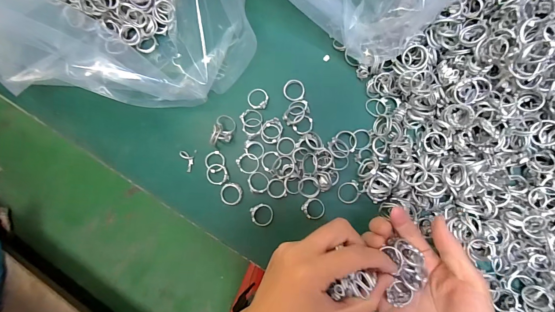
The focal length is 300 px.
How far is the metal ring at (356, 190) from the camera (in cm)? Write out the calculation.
Opposite edges: (337, 192), (361, 192)
Actual size ~ 2.4 cm
Apparent size = 361 - 337 = 24 px
Depth = focal length * actual size / apparent size = 300 * 2.4 / 24 = 30.0 cm
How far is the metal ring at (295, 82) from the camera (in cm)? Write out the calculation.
Opposite edges: (282, 90), (305, 90)
Actual size ~ 2.3 cm
Apparent size = 305 - 282 = 23 px
Depth = focal length * actual size / apparent size = 300 * 2.3 / 23 = 30.0 cm
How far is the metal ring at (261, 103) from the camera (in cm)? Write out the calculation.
Opposite edges: (247, 99), (269, 99)
Actual size ~ 2.3 cm
Apparent size = 269 - 247 = 22 px
Depth = focal length * actual size / apparent size = 300 * 2.3 / 22 = 31.4 cm
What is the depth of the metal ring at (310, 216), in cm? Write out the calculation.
Opposite edges: (300, 208), (325, 209)
Actual size ~ 2.4 cm
Apparent size = sqrt((325 - 300)**2 + (209 - 208)**2) = 25 px
Depth = focal length * actual size / apparent size = 300 * 2.4 / 25 = 28.8 cm
